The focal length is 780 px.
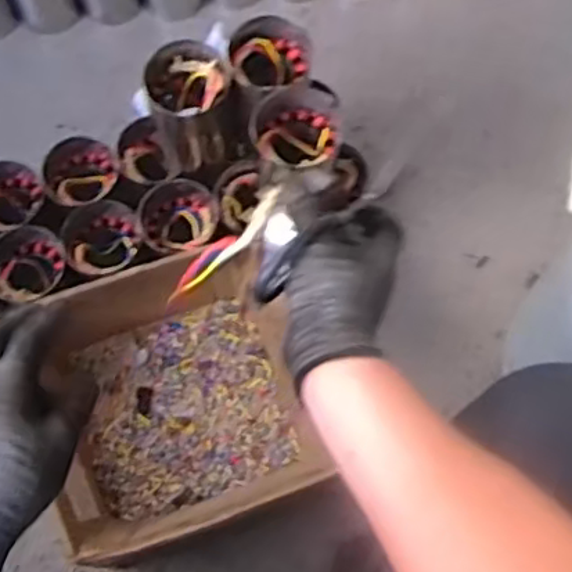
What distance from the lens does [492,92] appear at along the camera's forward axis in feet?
3.658

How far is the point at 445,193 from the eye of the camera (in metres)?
1.043

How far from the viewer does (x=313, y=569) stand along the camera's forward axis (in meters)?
0.903

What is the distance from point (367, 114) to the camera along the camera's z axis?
1102 mm

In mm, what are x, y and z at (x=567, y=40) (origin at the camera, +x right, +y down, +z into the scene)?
(389, -339, 1137)

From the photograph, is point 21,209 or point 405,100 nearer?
point 21,209

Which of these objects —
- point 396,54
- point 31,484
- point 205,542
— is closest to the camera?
point 31,484

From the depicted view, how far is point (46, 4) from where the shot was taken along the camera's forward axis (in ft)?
3.616

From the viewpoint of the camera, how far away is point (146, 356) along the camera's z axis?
37.28 inches

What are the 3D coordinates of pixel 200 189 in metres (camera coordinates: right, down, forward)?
(-0.103, -0.115, 0.940)

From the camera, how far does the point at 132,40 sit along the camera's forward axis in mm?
1166

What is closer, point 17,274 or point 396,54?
point 17,274

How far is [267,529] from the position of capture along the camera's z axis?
2.912 feet

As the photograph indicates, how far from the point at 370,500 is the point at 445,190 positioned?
654mm

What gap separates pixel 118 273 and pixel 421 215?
0.407 metres

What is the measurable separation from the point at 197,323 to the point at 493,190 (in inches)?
16.62

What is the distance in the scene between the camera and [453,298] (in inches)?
39.68

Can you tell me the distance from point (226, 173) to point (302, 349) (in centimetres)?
44.6

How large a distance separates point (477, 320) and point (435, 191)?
0.178 m

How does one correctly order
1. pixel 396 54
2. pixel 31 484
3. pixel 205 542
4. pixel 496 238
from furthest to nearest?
pixel 396 54
pixel 496 238
pixel 205 542
pixel 31 484

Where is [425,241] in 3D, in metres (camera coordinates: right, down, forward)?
(0.179, -0.056, 1.026)

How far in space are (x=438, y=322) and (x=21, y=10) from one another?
71.6 cm

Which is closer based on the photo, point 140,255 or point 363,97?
point 140,255
